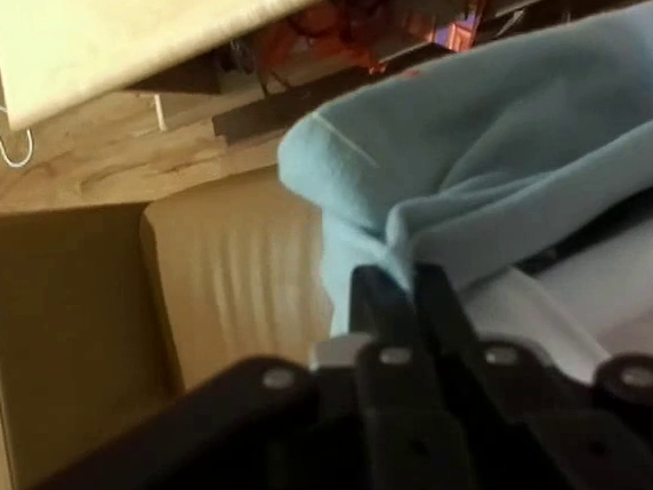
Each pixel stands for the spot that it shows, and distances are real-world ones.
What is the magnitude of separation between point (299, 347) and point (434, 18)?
0.483 metres

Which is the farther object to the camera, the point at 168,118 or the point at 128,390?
the point at 168,118

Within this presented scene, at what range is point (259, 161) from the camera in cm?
158.2

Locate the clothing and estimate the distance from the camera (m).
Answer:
(546, 138), 0.181 m

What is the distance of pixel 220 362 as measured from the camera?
985 millimetres

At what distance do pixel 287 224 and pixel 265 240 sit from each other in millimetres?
35

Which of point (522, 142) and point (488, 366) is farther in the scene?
point (522, 142)

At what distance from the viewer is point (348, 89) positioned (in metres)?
1.367

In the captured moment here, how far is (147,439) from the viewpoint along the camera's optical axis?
10.5 centimetres

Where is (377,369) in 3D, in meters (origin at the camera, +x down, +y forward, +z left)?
(0.018, 0.125, -0.007)

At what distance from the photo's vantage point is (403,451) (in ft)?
0.321

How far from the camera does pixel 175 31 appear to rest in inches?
40.10

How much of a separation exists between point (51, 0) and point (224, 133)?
0.498m

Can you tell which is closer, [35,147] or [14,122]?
[14,122]

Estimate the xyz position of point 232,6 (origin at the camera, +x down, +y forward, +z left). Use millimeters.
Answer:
(-276, 961, 110)

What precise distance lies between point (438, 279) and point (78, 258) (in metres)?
0.896

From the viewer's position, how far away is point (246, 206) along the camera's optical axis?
976mm

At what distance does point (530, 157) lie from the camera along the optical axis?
0.180m
